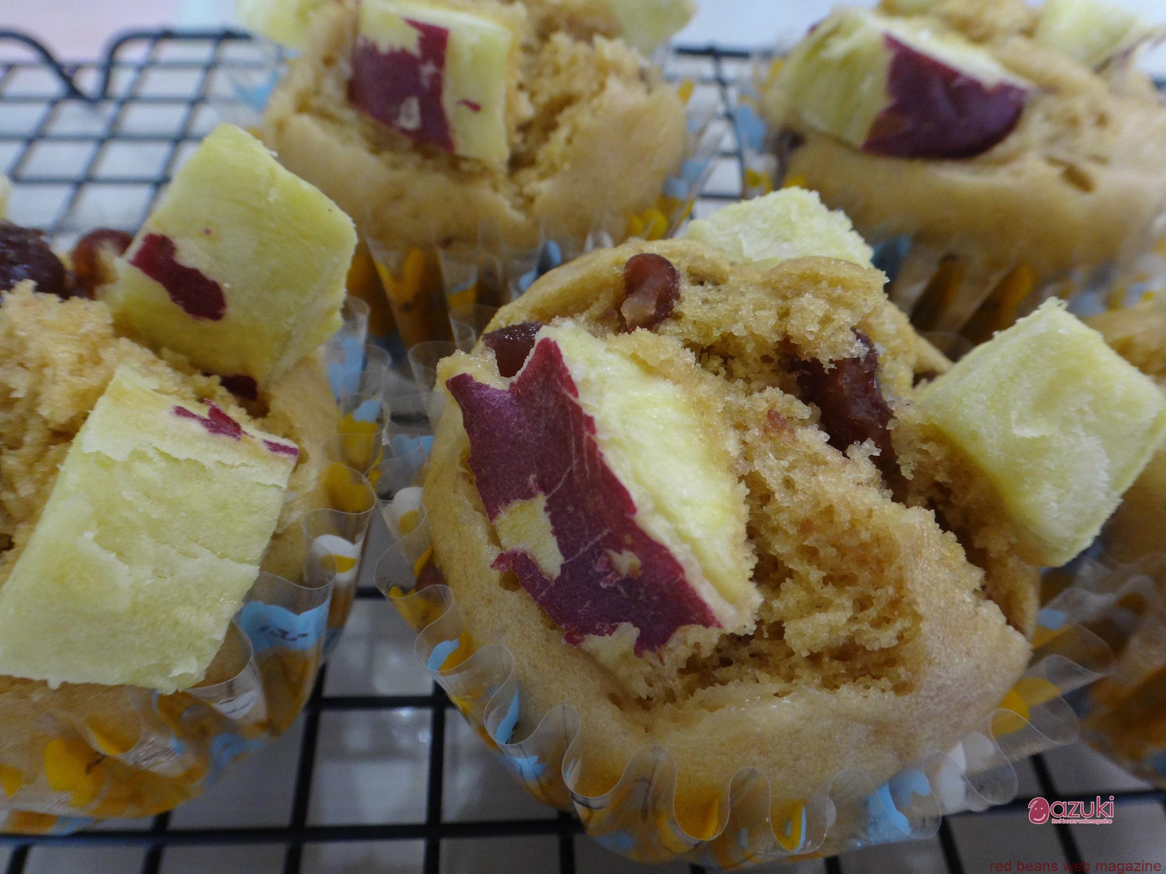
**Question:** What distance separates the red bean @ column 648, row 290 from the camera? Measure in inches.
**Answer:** 4.2 inches

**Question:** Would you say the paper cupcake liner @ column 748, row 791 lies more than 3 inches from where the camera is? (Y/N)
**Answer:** Y

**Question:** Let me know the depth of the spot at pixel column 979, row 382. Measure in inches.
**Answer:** 4.0 inches

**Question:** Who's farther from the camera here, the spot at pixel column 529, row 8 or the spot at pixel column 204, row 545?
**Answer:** the spot at pixel column 529, row 8

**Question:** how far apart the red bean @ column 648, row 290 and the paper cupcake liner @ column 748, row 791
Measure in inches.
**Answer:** 2.0 inches

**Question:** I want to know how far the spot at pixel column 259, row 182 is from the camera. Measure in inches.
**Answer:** 4.1 inches

